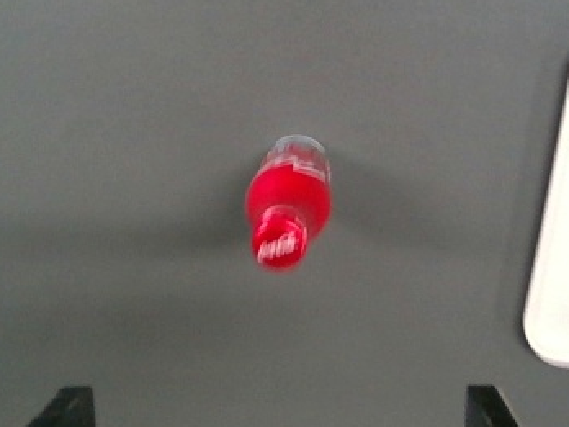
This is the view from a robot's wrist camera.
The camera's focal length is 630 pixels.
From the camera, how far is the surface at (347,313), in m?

0.49 m.

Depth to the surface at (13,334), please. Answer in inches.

20 in.

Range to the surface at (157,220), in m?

0.48 m.

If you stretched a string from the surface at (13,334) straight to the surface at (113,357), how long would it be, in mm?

81 mm.

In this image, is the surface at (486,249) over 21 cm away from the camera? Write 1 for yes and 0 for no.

1

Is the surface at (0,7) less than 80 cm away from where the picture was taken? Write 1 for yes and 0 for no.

1

